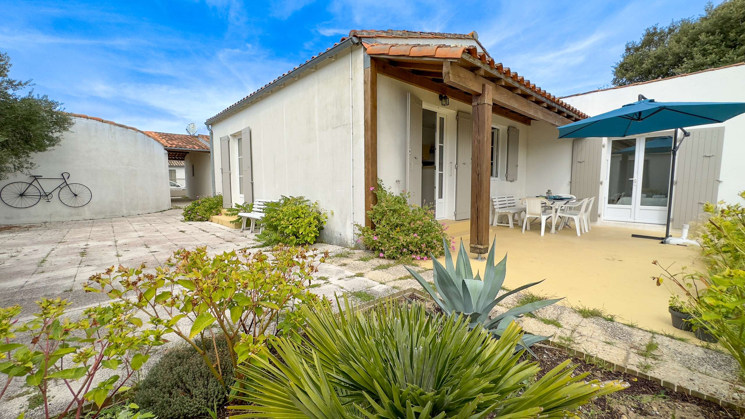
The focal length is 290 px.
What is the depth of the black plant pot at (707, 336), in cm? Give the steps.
Endpoints: (696, 329), (716, 342)
Physical size ≈ 15.3 cm
Size in pixels = √((716 - 696)² + (342 - 329)²) = 24 px
Depth = focal length · physical size / size in pixels = 290 · 15.3 / 24 = 184.9 cm
